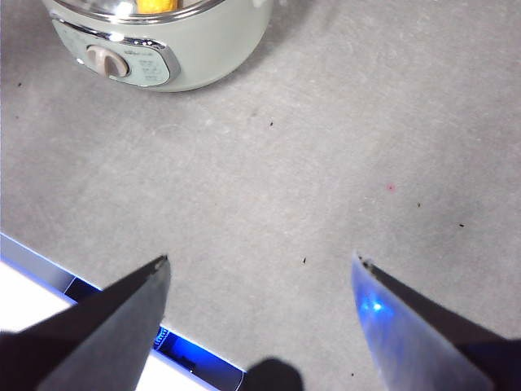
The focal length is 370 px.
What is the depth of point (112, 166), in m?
0.420
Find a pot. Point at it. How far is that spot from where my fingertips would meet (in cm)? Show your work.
Where the fingertips would meet: pixel (269, 282), depth ≈ 12.3 cm
Pot: pixel (203, 50), depth ≈ 36.1 cm
Ahead = object depth − fingertip depth = 36.1 − 12.3 = 23.8 cm
Right of the fingertips ≈ -6.4 cm
Down from the fingertips ≈ -17.1 cm
Straight-line distance = √(ahead² + right² + down²) = √(23.8² + (-6.4)² + (-17.1)²) = 30.0 cm
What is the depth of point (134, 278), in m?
0.106
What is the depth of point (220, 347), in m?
0.382
